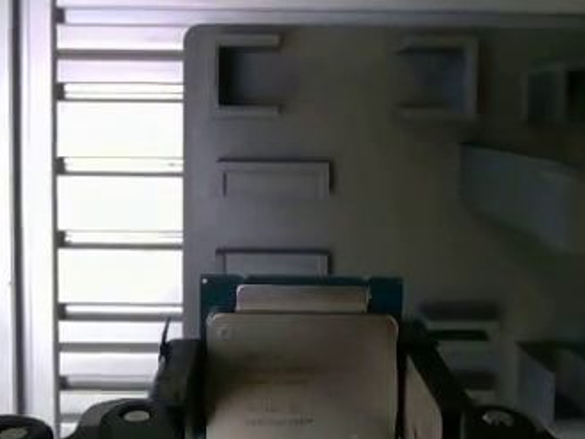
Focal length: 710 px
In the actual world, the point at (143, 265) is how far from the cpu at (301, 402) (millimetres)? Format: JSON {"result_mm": 233}
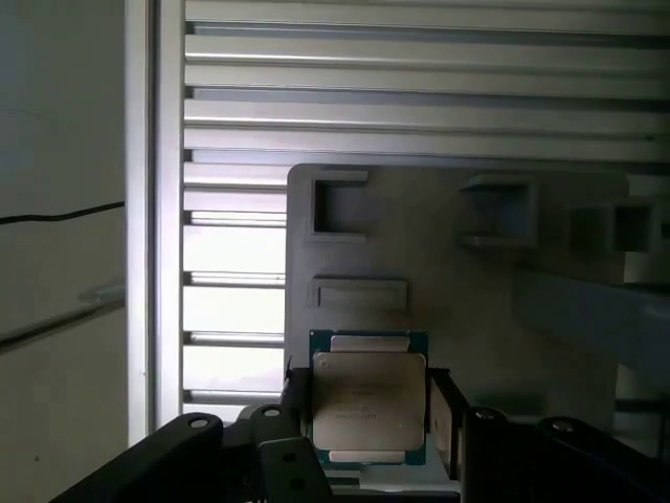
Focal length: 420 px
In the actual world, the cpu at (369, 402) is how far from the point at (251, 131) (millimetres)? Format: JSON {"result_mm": 185}
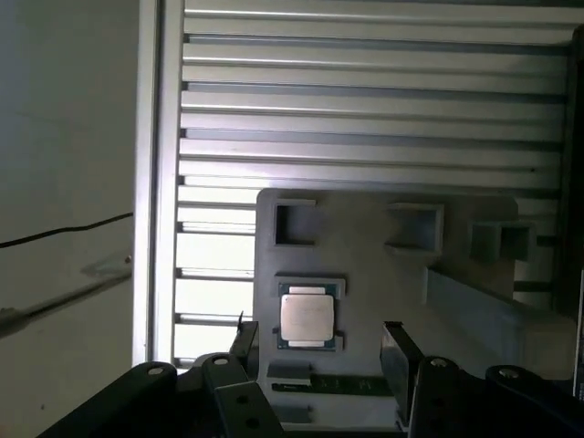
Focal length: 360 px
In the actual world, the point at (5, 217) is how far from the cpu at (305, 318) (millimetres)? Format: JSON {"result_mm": 1278}
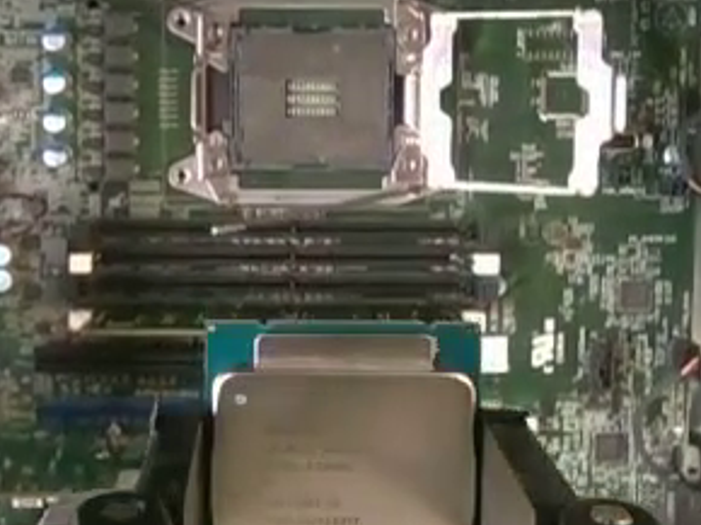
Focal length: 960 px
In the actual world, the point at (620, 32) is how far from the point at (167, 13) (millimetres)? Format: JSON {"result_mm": 166}
